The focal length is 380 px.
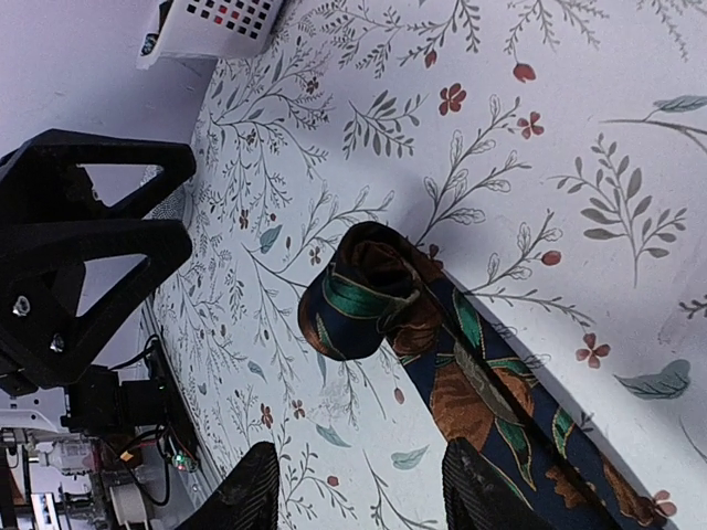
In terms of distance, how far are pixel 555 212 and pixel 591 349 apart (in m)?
0.053

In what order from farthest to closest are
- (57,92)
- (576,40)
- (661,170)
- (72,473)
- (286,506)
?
(72,473) > (57,92) > (286,506) > (576,40) > (661,170)

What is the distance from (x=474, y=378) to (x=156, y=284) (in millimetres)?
124

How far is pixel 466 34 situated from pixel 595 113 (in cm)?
8.1

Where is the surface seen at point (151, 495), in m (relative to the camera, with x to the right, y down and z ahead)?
(-0.420, 0.483, 0.598)

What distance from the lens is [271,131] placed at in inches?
11.58

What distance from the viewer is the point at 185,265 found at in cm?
42.6

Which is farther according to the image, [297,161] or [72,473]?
[72,473]

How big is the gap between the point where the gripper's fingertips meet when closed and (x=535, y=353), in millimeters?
80

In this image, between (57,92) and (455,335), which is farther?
(57,92)

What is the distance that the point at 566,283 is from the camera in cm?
12.5

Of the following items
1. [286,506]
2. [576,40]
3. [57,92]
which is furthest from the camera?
[57,92]

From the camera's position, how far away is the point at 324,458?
0.712ft

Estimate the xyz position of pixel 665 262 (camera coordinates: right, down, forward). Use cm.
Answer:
(10.6, 0.0, 9.8)

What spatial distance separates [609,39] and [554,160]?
0.197 ft

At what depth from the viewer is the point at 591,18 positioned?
0.115 m

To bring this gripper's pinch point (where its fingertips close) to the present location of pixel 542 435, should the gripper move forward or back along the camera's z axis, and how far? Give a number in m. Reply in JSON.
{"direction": "forward", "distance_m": 0.027}

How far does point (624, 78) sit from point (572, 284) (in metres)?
0.084

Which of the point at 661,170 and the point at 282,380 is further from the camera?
the point at 282,380

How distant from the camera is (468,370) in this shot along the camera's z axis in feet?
0.466

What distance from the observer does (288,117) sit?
0.275m

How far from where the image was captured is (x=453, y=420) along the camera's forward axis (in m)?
0.141

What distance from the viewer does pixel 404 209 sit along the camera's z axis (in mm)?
186

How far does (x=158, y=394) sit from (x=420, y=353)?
411mm

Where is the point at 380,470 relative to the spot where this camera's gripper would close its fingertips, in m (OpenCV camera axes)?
(0.012, 0.061, 0.090)

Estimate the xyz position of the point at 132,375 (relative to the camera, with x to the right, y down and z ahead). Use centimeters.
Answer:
(-42.5, 21.7, 61.1)

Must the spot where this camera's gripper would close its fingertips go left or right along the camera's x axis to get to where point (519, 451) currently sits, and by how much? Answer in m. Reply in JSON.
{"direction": "right", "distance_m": 0.060}
